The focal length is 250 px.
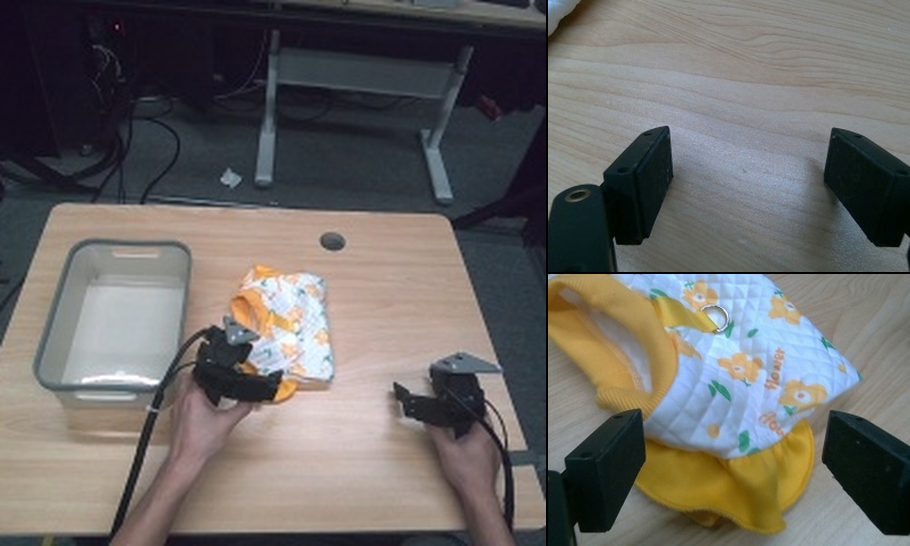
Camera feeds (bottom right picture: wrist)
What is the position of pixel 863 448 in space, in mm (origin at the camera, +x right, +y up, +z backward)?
(42, -12, -79)

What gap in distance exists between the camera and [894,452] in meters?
0.069

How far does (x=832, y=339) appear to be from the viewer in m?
0.214

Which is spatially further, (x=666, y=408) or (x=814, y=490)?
(x=814, y=490)

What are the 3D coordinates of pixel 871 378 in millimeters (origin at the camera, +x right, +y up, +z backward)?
(111, 24, -200)

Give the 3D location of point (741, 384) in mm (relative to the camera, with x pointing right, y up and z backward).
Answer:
(7, 15, -150)

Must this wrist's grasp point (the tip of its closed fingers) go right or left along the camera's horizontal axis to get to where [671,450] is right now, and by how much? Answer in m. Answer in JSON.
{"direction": "left", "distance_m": 0.030}

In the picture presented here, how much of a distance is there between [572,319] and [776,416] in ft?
0.451

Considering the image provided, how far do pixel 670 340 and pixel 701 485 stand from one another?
0.263 feet

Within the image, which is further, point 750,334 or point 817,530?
point 750,334

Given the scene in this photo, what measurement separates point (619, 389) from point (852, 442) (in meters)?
0.098

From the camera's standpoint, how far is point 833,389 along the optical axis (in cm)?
15.2

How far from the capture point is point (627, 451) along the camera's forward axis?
0.077 m

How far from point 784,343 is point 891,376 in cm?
10.3

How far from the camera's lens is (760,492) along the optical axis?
4.48 inches

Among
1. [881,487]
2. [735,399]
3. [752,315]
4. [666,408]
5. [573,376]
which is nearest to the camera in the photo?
[881,487]

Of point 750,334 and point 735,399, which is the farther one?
point 750,334

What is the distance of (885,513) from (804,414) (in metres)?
0.080

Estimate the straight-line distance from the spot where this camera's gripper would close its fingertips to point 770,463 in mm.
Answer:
28

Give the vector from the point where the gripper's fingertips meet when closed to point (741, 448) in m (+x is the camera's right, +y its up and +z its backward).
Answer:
(0.005, -0.011, -0.008)

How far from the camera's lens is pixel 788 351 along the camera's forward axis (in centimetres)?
16.3

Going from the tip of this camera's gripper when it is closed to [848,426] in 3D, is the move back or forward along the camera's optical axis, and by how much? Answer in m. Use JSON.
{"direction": "back", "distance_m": 0.028}

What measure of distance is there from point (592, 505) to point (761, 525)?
0.077 metres

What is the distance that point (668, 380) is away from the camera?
0.379 ft

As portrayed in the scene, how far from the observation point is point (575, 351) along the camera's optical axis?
139 mm

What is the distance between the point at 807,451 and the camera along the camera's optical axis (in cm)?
15.1

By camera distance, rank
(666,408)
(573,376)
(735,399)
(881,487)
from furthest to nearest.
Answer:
(573,376) > (735,399) > (666,408) > (881,487)
